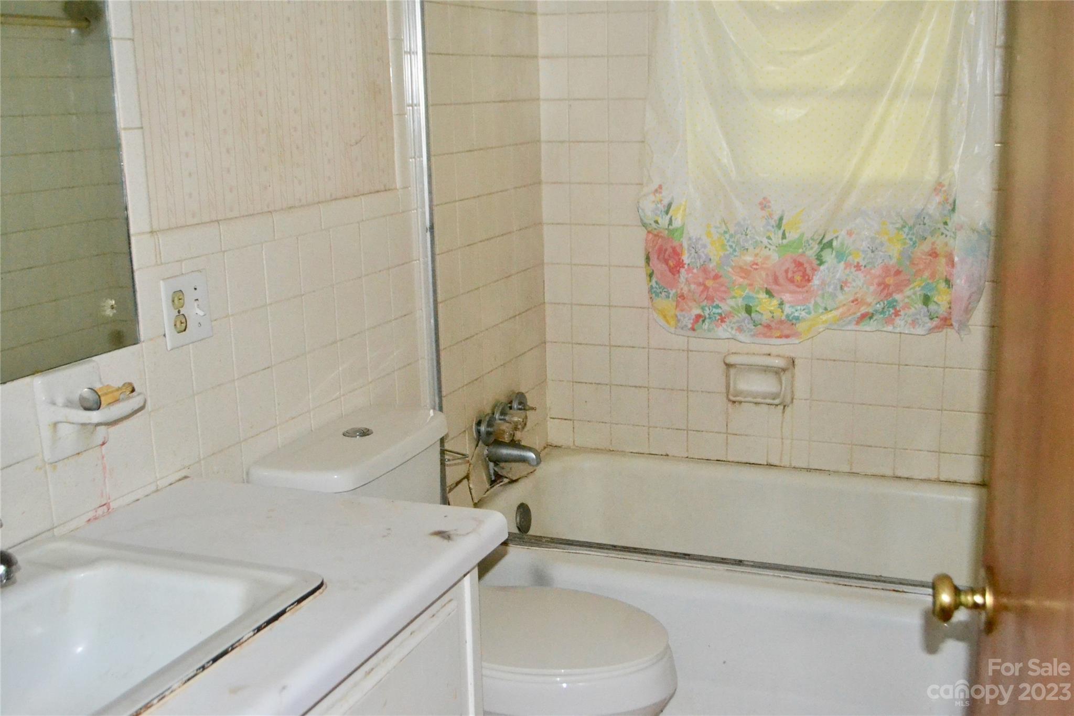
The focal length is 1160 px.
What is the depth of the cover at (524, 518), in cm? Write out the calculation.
Edge pixels: (523, 502), (523, 534)
Physical span ≈ 8.2 cm
Span in the image = 534 − 502 = 32 px
Distance from the camera = focal length × physical span ÷ span in the image = 1160 × 8.2 ÷ 32 = 297.2 cm
